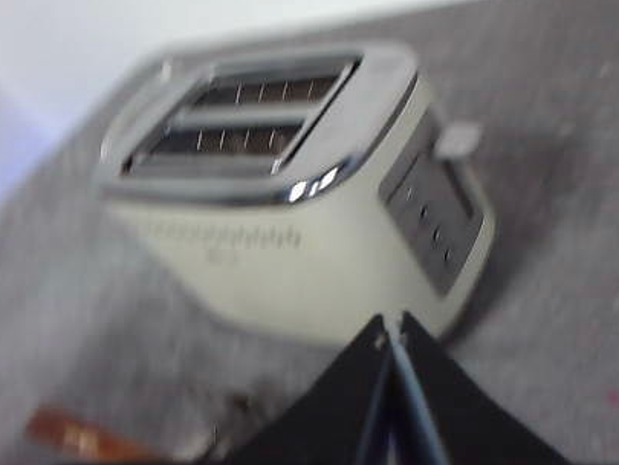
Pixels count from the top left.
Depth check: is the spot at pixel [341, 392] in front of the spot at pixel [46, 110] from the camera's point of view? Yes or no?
Yes

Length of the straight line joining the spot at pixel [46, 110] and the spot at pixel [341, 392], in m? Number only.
1.636

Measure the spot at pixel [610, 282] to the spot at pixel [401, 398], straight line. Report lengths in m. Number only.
0.393

